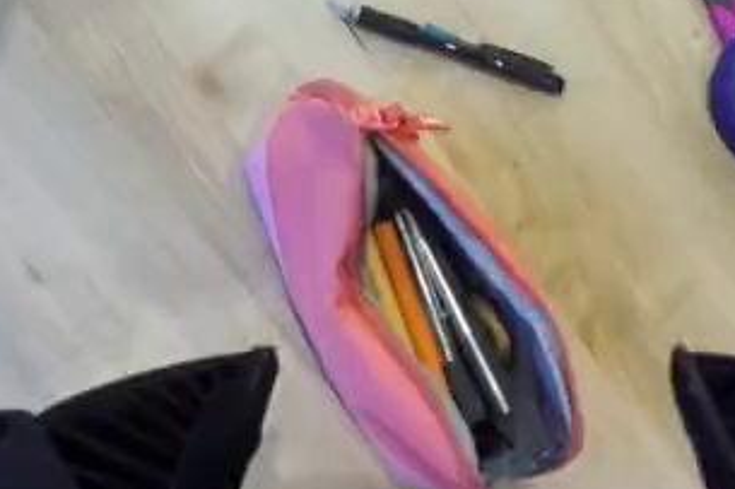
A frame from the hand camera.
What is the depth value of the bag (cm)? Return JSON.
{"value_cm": 39.5}
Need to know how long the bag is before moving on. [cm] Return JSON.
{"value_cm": 22.4}
